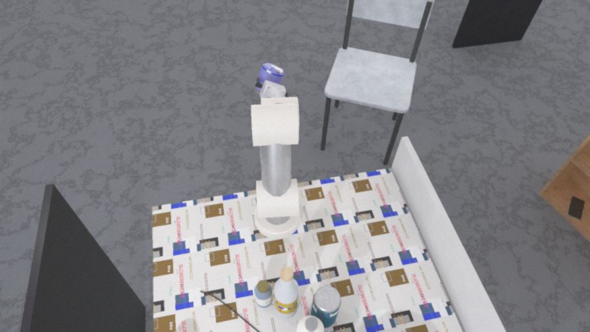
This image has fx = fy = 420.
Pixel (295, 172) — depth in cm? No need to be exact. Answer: The z-distance from the camera to pixel (295, 172) is 241 centimetres.
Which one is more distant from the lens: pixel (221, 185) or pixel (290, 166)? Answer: Of pixel (221, 185) and pixel (290, 166), the camera is farther from pixel (221, 185).
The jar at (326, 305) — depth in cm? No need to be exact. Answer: The jar at (326, 305) lies at roughly 100 centimetres from the camera.
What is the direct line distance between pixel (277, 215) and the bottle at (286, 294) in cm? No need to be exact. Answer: The distance from pixel (277, 215) to the bottle at (286, 294) is 25 centimetres.
